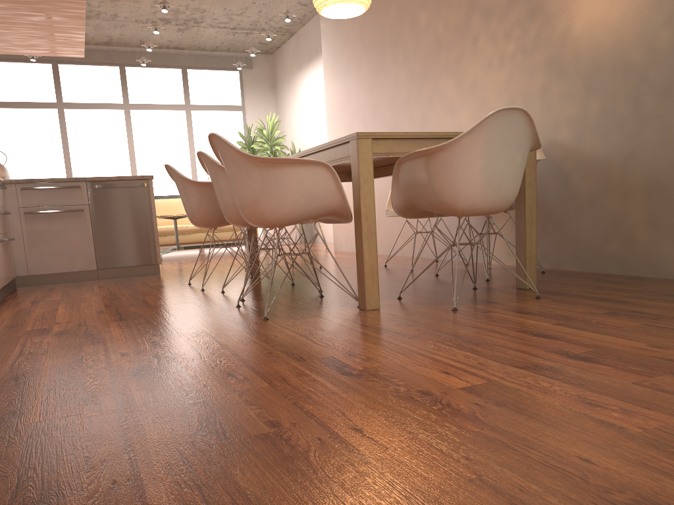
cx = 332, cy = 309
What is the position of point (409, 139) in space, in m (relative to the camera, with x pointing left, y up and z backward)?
(-0.36, 0.79, -2.72)

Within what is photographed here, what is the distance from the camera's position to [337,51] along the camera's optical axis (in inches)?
258

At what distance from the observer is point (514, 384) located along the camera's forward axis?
148cm

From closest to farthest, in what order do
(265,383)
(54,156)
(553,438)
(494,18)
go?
1. (553,438)
2. (265,383)
3. (494,18)
4. (54,156)

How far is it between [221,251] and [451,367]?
7354 mm

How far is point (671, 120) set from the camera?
304 centimetres

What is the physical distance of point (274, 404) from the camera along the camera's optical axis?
1.44 meters

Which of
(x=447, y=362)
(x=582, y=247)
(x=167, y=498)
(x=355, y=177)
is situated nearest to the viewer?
(x=167, y=498)

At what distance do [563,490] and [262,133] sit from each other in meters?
8.90

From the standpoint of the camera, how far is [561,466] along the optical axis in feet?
3.33

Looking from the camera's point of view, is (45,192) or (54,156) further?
(54,156)

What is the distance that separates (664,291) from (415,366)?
171cm

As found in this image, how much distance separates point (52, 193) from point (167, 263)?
1.97m

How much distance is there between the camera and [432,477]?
1005mm

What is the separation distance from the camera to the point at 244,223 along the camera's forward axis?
3.38 m

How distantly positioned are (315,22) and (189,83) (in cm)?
267

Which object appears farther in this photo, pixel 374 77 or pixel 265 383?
pixel 374 77

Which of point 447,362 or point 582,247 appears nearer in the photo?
point 447,362

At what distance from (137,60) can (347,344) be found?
939 cm

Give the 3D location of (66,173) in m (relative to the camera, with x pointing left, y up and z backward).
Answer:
(4.38, 2.23, -9.54)

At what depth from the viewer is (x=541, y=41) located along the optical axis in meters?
3.79

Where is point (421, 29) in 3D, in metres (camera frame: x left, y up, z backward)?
(-0.77, 2.41, -5.01)

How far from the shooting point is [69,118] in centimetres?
946
